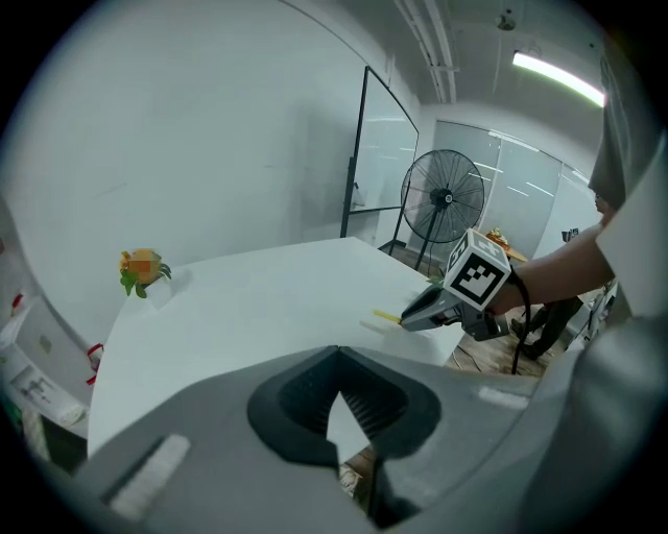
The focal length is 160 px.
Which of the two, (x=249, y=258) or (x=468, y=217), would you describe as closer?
(x=249, y=258)

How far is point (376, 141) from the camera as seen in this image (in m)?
0.828

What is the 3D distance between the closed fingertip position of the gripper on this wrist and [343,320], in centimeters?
21.4

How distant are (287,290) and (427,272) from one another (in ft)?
7.555

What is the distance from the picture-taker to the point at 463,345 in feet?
3.520

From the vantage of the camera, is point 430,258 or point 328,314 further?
point 430,258

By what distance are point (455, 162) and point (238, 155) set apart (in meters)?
1.488

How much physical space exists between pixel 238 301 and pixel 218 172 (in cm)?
63.0

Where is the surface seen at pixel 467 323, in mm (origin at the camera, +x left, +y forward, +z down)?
(-193, 186, 83)

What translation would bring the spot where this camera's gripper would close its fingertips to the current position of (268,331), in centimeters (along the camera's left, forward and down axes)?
(13.5, 16.1, 6.6)

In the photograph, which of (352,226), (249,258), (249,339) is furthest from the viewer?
(352,226)

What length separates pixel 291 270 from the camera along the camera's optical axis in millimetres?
454

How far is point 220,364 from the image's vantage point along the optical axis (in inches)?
7.72

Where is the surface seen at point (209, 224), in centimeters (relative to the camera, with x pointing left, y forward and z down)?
(59.6, 60.5, -20.4)

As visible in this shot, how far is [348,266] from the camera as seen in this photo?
1.682ft

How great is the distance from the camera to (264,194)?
769 mm

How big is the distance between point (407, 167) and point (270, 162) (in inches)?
54.78

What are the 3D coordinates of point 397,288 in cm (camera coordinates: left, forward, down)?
(-17.5, 43.4, 5.9)

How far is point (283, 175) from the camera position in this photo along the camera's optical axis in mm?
802

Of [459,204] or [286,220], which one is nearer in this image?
[286,220]

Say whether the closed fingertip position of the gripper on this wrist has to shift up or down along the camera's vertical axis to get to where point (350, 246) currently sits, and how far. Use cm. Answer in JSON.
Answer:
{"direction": "up", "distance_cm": 14.5}

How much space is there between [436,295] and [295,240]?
982mm

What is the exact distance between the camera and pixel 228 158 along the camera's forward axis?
541mm

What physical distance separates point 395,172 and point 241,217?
4.151 feet

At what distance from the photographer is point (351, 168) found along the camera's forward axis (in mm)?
782

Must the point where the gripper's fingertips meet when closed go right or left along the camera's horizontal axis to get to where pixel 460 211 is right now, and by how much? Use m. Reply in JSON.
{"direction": "right", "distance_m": 1.042}

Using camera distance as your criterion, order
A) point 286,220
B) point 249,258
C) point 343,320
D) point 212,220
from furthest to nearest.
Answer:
point 286,220
point 212,220
point 249,258
point 343,320
